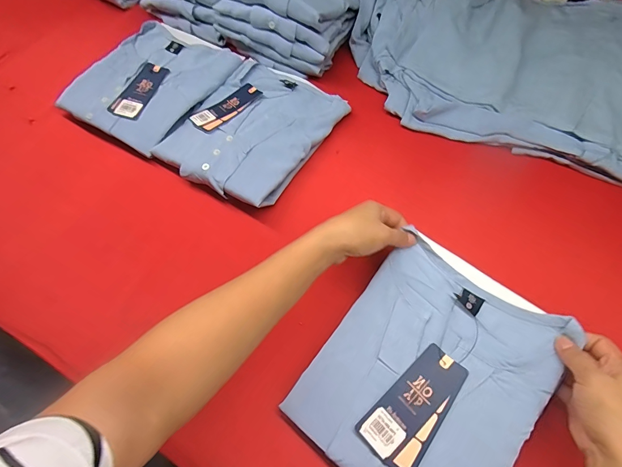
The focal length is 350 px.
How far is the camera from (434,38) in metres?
0.59

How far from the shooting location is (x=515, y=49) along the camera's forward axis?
590mm

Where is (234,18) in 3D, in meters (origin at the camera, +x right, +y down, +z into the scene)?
(-0.127, -0.358, 0.578)

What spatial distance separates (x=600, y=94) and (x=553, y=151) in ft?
0.42

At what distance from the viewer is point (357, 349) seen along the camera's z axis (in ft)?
1.24

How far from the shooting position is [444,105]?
0.55 m

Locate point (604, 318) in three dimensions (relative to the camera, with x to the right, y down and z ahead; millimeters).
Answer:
(378, 109, 445)

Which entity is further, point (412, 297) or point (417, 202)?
point (417, 202)

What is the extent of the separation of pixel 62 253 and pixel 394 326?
0.45 meters

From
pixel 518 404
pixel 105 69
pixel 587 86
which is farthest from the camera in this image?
pixel 105 69

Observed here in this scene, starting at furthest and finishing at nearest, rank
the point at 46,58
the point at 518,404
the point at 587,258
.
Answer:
the point at 46,58 > the point at 587,258 > the point at 518,404

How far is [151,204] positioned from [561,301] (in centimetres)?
57.4

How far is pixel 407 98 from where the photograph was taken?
572mm

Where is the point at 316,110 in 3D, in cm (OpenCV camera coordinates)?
(0.9, -20.0, 56.2)

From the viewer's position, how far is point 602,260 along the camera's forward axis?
476mm

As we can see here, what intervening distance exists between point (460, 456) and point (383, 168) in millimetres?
380

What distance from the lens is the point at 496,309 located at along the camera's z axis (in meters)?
0.38

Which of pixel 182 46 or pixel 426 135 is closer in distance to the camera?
pixel 426 135

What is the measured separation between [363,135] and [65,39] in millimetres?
659

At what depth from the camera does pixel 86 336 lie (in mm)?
455

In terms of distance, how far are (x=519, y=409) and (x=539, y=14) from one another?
0.67 metres

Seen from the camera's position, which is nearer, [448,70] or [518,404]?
[518,404]

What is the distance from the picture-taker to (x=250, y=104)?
1.832 feet
